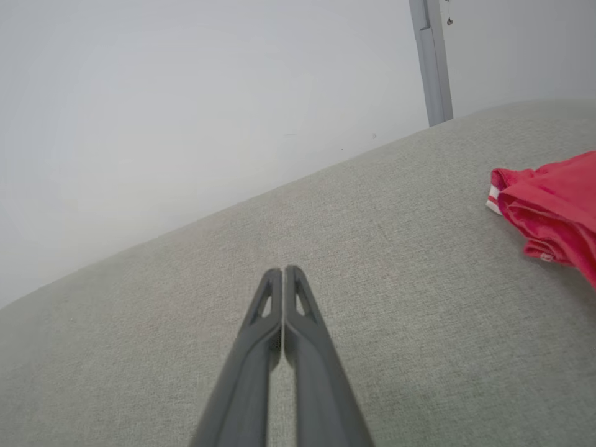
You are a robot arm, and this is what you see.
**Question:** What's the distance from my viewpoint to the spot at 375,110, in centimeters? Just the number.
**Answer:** 59.3

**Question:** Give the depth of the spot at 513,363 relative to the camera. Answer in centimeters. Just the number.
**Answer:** 16.9

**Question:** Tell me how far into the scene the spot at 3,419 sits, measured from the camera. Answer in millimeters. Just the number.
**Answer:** 281

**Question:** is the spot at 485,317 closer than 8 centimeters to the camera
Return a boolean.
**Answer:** False

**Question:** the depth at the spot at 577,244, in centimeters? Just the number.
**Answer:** 17.6

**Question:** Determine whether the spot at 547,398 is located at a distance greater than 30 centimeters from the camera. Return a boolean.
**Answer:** False

